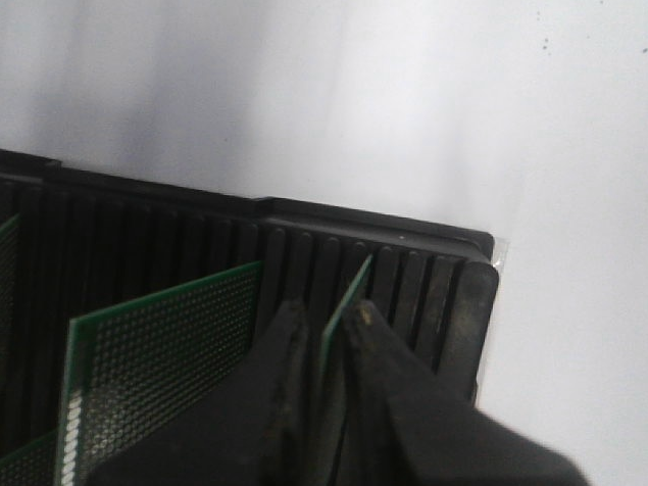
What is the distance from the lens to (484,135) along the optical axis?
0.194 meters

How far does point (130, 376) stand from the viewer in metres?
0.139

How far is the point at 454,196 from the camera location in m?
0.197

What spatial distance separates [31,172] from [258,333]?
0.344ft

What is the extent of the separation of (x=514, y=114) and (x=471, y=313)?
0.082m

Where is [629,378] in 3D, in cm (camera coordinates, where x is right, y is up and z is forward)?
(12.1, -5.3, 20.3)

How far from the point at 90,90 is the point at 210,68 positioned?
0.154 ft

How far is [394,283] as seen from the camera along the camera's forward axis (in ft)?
0.548

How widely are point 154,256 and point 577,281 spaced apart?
16.0cm

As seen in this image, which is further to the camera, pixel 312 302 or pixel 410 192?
pixel 410 192

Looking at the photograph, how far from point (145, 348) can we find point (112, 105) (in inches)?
4.06

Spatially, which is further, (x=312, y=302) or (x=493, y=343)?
(x=493, y=343)

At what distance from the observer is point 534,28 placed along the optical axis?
190mm

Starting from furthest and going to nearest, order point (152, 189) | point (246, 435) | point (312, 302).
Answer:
point (152, 189)
point (312, 302)
point (246, 435)

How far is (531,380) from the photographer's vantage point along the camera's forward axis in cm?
20.4

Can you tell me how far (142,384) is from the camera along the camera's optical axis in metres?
0.144

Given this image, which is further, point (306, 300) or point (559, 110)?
point (559, 110)

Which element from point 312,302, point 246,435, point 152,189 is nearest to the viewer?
point 246,435

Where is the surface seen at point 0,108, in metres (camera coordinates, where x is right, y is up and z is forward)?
(-0.125, 0.052, 0.194)

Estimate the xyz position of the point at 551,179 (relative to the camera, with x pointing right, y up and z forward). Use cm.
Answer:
(8.8, 2.5, 19.6)

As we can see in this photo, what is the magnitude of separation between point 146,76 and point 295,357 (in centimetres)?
14.7

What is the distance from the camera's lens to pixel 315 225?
176 mm

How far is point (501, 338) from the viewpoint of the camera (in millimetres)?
202
